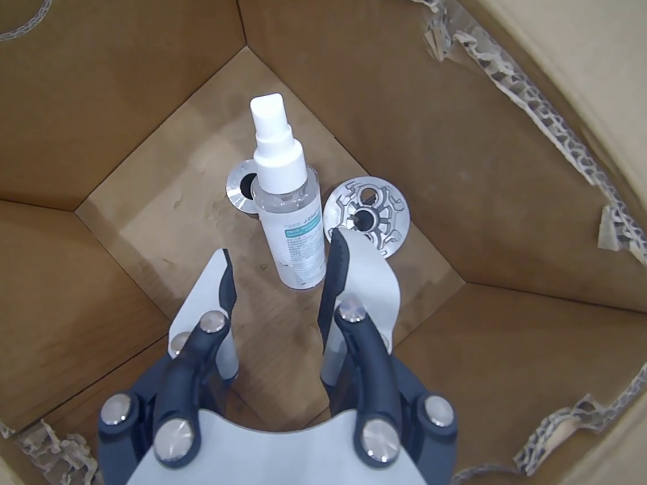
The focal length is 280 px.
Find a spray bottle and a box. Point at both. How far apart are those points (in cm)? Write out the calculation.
Spray bottle: at (284, 189), depth ≈ 14.5 cm
Box: at (95, 71), depth ≈ 15.6 cm
Gap in the image plane ≈ 13.4 cm
Depth gap = 15.6 − 14.5 = 1.1 cm
Total distance = √(gap in the image plane² + depth gap²) = √(13.4² + 1.1²) = 13.4 cm
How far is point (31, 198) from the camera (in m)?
0.198
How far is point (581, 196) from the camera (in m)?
0.094
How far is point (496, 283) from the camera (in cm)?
19.9
